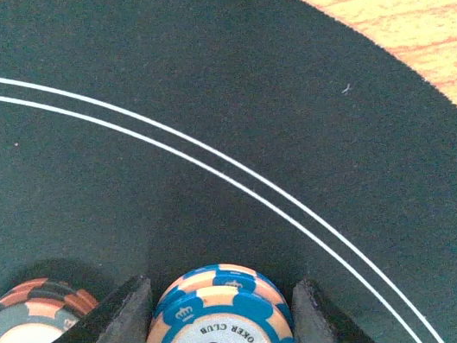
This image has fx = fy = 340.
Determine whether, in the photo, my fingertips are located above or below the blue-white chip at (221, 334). Above.
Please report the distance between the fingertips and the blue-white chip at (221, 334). 12 mm.
